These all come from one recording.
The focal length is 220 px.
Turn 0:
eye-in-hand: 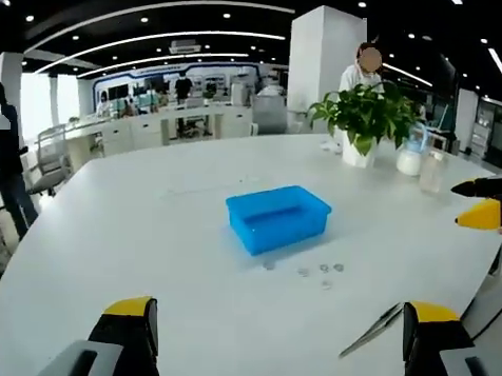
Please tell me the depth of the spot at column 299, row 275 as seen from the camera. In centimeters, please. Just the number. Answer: 30.8
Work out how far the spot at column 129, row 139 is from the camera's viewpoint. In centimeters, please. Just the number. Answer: 214.2
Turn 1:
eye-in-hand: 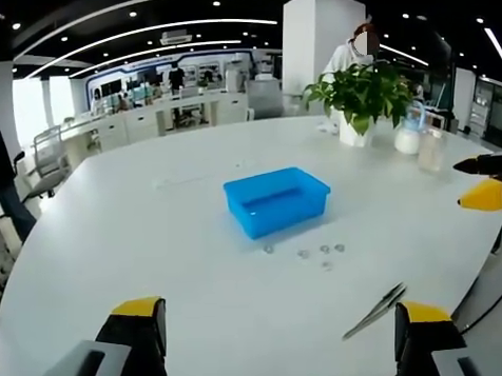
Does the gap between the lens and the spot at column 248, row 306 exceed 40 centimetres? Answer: no
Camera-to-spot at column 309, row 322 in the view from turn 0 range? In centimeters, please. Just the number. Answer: 23.7
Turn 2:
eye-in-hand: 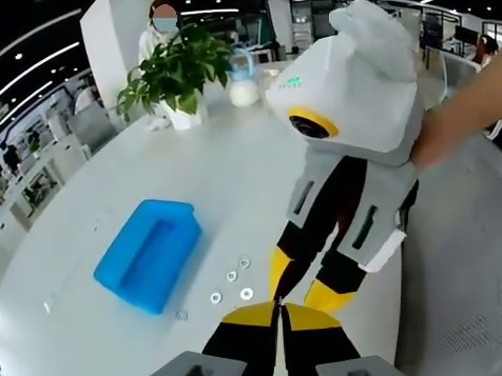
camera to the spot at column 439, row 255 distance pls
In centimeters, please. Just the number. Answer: 20.1
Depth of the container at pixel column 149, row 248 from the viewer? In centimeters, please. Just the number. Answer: 34.1
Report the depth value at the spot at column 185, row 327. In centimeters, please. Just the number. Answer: 23.6
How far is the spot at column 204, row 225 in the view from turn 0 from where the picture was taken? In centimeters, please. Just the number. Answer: 42.6
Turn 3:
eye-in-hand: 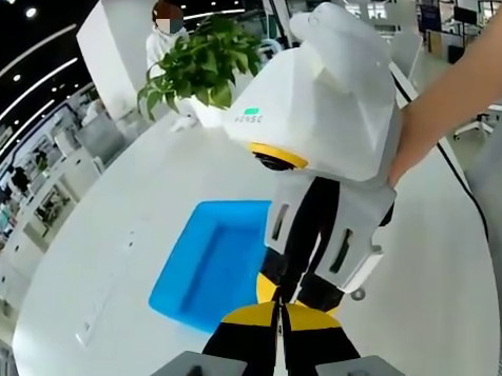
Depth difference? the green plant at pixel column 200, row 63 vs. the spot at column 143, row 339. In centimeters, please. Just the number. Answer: 27.3
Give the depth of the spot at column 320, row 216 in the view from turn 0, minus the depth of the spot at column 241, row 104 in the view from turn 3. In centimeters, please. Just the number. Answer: 27.7
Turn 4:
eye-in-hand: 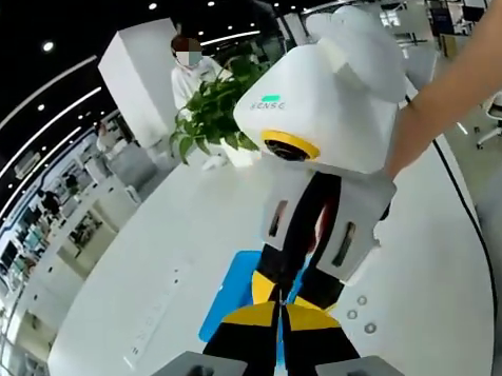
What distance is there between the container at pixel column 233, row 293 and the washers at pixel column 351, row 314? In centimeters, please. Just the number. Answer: 19.4
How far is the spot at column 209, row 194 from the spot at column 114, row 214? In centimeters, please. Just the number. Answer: 196.1
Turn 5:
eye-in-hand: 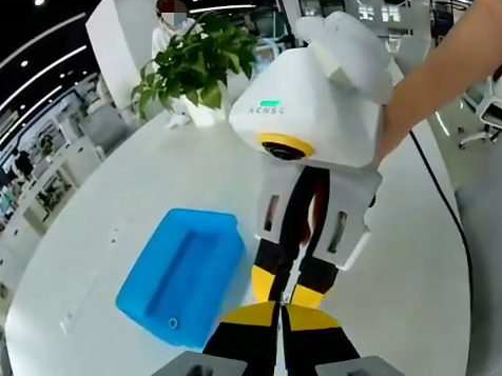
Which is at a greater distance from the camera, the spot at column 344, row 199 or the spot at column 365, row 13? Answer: spot at column 365, row 13
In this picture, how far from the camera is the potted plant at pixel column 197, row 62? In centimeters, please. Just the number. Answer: 50.2
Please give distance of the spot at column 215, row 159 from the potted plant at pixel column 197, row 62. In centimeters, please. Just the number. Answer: 26.6
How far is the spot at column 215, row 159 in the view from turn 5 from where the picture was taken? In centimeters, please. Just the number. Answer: 50.9
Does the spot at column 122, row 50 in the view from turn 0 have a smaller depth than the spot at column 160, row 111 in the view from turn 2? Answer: no
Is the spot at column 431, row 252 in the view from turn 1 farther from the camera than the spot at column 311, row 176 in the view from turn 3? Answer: yes
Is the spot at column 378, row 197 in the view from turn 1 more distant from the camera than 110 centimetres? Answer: no
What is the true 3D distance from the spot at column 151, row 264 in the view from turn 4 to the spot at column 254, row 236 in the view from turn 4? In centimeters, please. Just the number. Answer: 32.6
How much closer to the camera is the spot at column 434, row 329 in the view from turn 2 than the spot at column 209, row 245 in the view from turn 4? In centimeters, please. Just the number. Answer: 36.7
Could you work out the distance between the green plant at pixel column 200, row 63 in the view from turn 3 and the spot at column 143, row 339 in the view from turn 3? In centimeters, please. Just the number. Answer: 60.5
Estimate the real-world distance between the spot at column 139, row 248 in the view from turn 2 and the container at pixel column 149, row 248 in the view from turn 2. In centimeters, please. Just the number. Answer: 2.1
